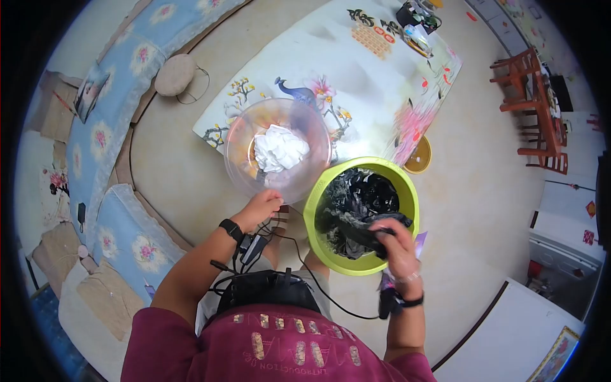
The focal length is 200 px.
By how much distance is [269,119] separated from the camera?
684mm

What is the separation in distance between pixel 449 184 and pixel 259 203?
1.610 meters

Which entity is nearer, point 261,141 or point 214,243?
point 214,243

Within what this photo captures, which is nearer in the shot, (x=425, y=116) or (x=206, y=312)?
(x=206, y=312)

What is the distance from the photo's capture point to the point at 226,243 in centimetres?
34.0

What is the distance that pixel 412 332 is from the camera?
297mm

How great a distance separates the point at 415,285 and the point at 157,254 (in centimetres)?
107.1

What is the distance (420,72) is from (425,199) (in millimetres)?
969

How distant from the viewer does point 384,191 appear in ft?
2.205

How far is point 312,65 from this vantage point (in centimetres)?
65.8

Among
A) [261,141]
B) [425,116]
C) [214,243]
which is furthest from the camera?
[425,116]

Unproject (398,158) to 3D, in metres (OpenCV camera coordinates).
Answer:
(0.363, -0.183, 0.768)

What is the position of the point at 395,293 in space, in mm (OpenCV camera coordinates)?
(153, 172, 312)

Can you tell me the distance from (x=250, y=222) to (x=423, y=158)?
1.070 metres

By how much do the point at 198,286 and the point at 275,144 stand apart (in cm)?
51.6

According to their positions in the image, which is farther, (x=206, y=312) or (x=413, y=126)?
(x=413, y=126)

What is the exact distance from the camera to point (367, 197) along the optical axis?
671 mm

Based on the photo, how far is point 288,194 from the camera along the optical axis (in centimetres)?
74.4

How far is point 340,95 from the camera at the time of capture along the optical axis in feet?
2.316

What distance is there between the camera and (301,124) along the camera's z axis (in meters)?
0.701

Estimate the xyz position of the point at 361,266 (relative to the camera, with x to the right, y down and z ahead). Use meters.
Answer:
(0.174, 0.239, 0.670)

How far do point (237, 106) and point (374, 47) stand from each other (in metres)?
0.681

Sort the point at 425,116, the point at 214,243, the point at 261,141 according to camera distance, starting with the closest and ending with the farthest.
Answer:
the point at 214,243, the point at 261,141, the point at 425,116
